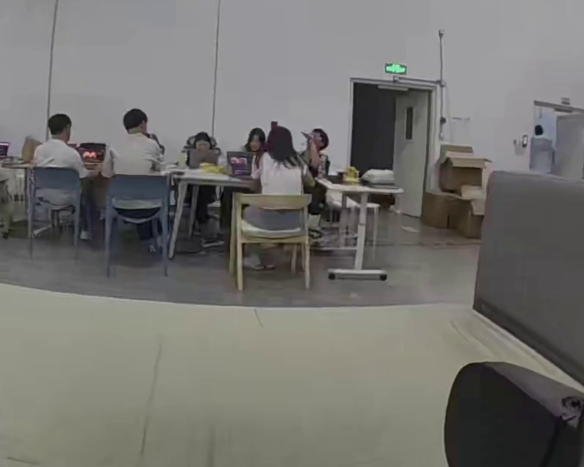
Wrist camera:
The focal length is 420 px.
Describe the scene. A group of people sit around tables in a large room with pale walls and a grey floor, some of them with laptops. Behind them are an open doorway under a lit green sign and a stack of cardboard boxes. A broad pale surface fills the foreground, with a grey panel and a dark object on the right.
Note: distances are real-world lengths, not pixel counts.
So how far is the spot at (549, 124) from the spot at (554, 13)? 7.3 feet
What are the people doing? Sitting around tables, some with laptops
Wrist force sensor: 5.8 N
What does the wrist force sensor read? The wrist force sensor reads 5.8 N.
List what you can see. There are people, chairs, tables, laptops, cardboard boxes, a doorway, a green exit sign, a pale surface and a grey panel.
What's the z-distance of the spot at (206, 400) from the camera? 2.9 feet
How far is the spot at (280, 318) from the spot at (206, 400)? 1.7 feet
